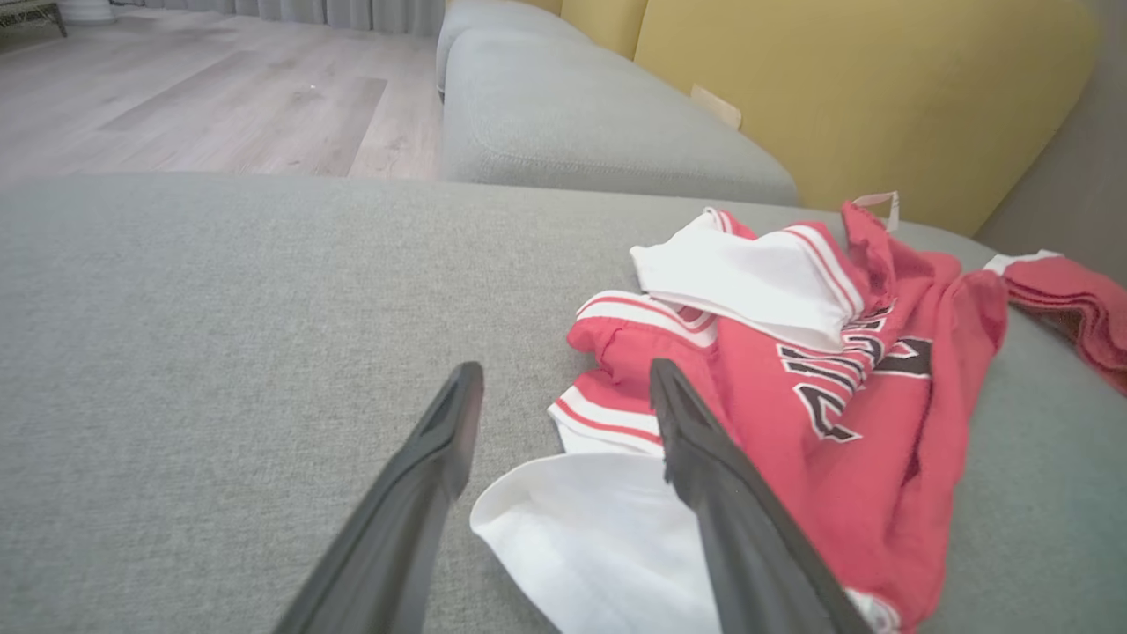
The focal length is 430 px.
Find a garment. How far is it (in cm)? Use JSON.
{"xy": [831, 344], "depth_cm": 21.8}
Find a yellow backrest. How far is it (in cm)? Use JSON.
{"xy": [902, 95], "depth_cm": 59.1}
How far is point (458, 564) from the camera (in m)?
0.14
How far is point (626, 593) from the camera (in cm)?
12.6
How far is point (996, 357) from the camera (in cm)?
28.9
